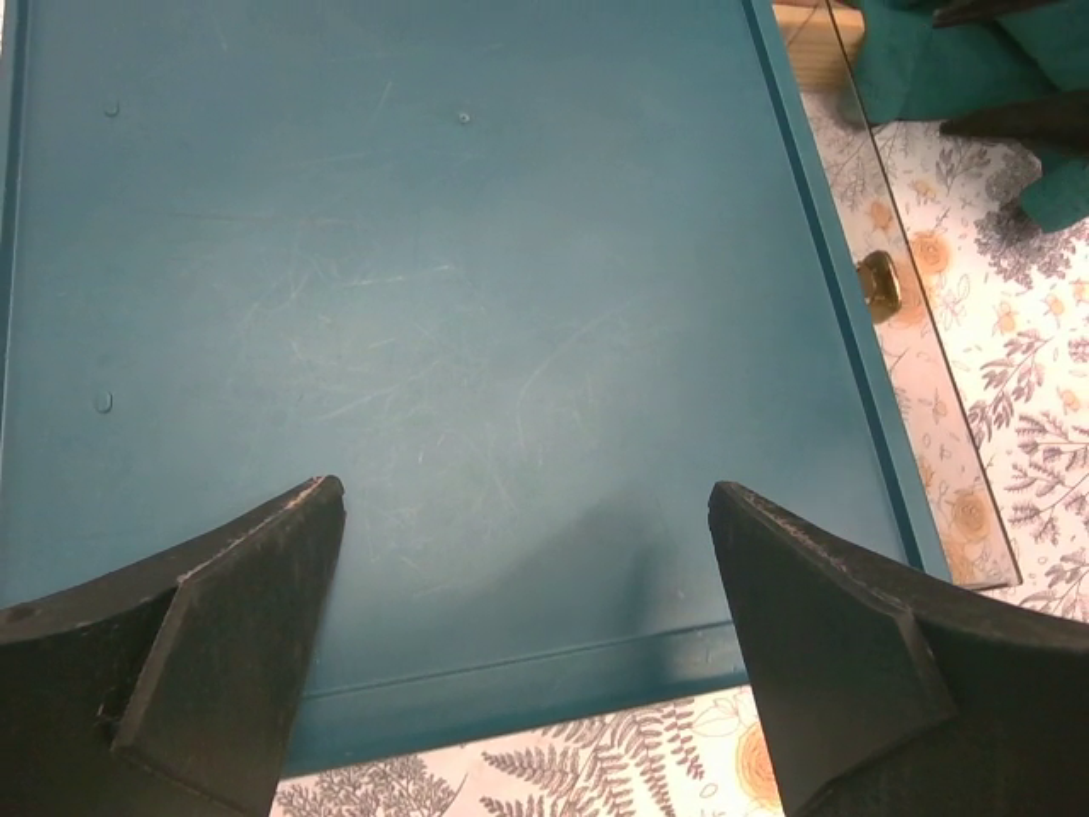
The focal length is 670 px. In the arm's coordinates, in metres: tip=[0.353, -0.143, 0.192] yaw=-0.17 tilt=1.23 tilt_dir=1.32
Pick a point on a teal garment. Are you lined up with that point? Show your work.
Teal garment: at (916, 72)
Where the gripper would land if it went straight down: (514, 506)
Gap right in the image ~ 0.284 m
Gap up in the image ~ 0.323 m
Image right, in the arm's axes = (cos(yaw), sin(yaw)) = (cos(-0.17), sin(-0.17)) = (0.986, -0.169)
Image up, in the arm's axes = (-sin(yaw), cos(yaw)) = (0.169, 0.986)
Move = gap right * image right + gap up * image up = 0.284 * (0.986, -0.169) + 0.323 * (0.169, 0.986) = (0.335, 0.270) m
Goal = tip + move = (0.353, -0.143) + (0.335, 0.270) = (0.688, 0.127) m
Length of the move = sqrt(0.335**2 + 0.270**2) = 0.430 m
Lined up (within 0.02 m)? 0.430 >= 0.02, so no
